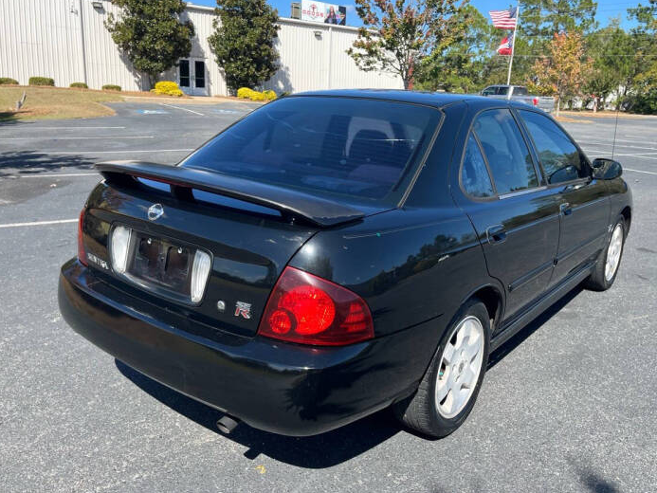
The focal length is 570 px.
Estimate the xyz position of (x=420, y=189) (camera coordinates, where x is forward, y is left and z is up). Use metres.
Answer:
(2.61, -0.42, 0.26)

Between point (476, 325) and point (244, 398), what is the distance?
4.20ft

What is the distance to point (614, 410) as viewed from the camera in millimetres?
3140

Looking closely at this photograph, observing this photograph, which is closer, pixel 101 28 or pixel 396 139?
pixel 396 139

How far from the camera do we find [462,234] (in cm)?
263

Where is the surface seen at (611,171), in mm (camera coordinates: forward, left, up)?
(4331, -2153, 575)

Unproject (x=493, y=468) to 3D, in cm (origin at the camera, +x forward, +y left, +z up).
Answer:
(261, -75, -101)

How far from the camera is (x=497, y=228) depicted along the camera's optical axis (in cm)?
290

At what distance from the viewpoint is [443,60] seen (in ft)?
107

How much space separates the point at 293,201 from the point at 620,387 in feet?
8.05

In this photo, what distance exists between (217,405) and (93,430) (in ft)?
2.96

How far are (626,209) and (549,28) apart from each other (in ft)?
237

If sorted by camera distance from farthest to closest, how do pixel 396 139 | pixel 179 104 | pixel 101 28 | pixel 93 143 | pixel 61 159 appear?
pixel 101 28
pixel 179 104
pixel 93 143
pixel 61 159
pixel 396 139

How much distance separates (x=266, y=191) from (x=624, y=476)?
6.70ft

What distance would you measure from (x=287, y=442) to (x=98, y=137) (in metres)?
13.9

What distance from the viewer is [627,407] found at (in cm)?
318

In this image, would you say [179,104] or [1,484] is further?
[179,104]

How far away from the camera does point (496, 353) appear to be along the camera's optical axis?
12.4 ft

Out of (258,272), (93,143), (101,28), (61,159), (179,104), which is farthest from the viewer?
(101,28)

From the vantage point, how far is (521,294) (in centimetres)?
329

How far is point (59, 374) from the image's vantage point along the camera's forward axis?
3244 mm

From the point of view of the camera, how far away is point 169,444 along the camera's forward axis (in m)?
2.70

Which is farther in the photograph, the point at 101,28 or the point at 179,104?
the point at 101,28
